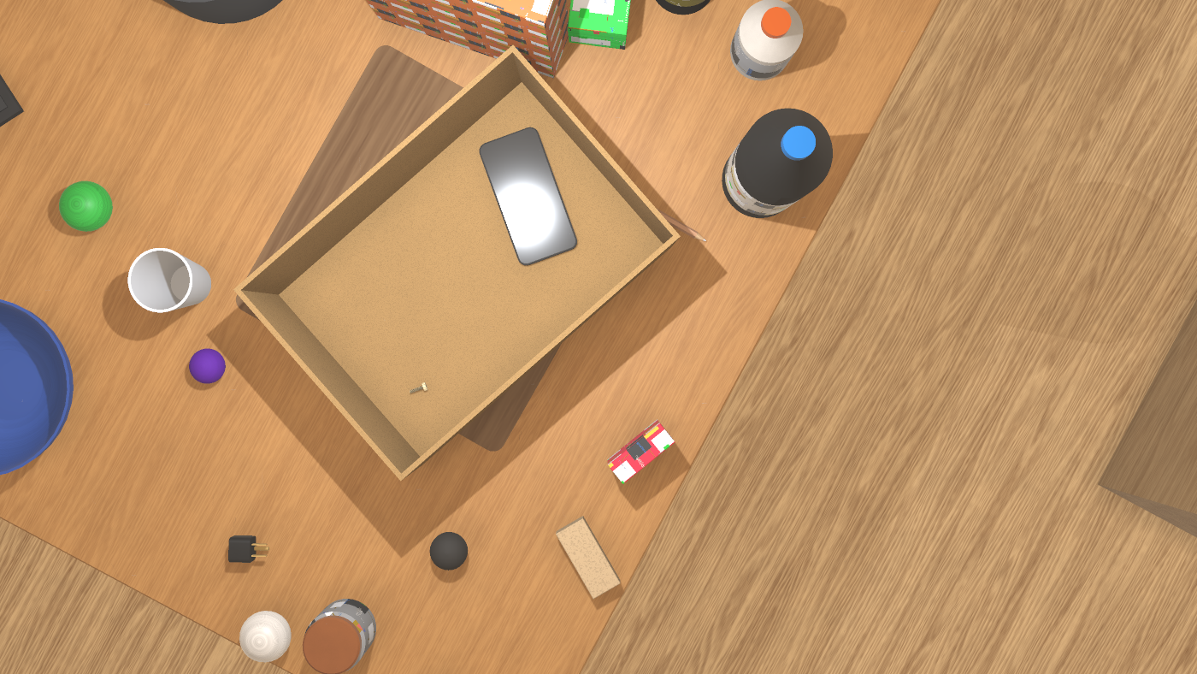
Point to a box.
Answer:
(587, 557)

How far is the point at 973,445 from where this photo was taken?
8.211ft

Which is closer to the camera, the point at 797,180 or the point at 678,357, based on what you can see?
the point at 797,180

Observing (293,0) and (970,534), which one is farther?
(970,534)

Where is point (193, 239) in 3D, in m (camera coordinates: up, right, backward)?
(0.112, -0.464, -1.585)

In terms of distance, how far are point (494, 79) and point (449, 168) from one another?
0.155m

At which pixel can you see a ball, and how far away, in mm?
[85, 206], 1530 mm

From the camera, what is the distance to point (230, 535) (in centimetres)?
158.6

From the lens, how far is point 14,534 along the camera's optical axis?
2504mm

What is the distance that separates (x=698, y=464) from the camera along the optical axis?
250.3cm

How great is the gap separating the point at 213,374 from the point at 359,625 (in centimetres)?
32.5

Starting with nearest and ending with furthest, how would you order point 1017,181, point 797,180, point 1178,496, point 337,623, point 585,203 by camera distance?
point 797,180
point 337,623
point 585,203
point 1178,496
point 1017,181

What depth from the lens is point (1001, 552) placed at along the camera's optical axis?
250.3cm

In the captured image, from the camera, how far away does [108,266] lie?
1585mm

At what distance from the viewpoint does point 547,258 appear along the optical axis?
1582 mm

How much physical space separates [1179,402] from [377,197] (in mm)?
1497

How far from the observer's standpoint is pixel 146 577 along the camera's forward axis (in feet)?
5.203

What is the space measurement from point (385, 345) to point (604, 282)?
0.260m

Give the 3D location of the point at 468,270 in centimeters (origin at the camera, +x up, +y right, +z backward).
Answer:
(7.6, -14.9, -158.2)
